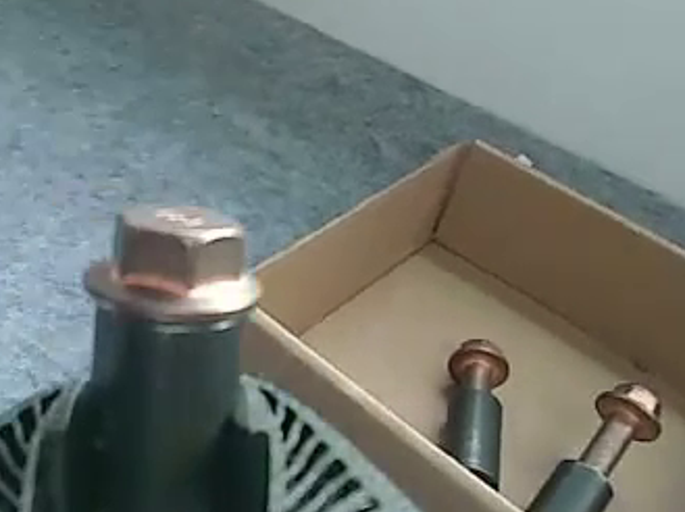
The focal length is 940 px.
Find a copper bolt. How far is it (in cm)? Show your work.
Location: (631, 408)
Endpoints: (611, 471), (638, 384)
Size in the image = √((638 - 611)² + (471 - 384)²) = 91 px
Actual size ≈ 2.8 cm
Distance = focal length × actual size / size in the image = 940 × 2.8 / 91 = 28.9 cm
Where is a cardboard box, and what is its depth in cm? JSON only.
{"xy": [477, 248], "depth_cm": 38.2}
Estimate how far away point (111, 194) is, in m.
0.392
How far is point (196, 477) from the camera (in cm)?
11.2
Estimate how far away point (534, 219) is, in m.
0.361
